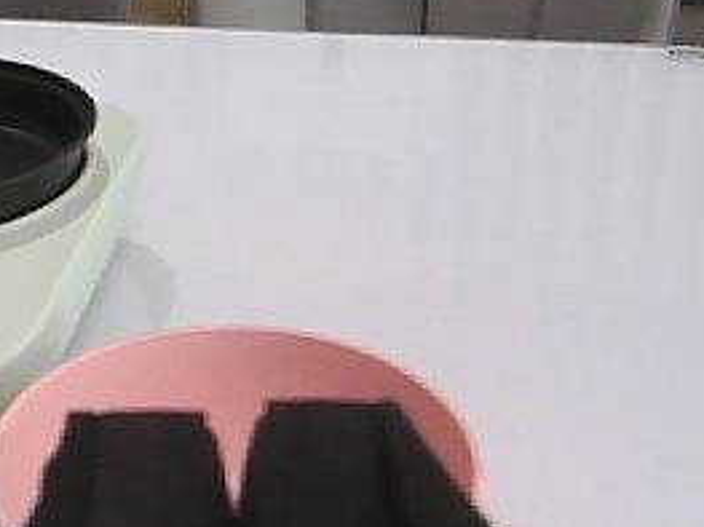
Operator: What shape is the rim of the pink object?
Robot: Its rim is round, looking like an oval from this angle.
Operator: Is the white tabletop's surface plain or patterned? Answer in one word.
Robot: Plain
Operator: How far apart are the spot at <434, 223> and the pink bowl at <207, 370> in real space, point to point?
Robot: 0.233 m
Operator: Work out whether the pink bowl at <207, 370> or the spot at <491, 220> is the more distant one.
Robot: The spot at <491, 220>
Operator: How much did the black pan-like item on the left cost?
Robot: I can't tell its price from the photo.
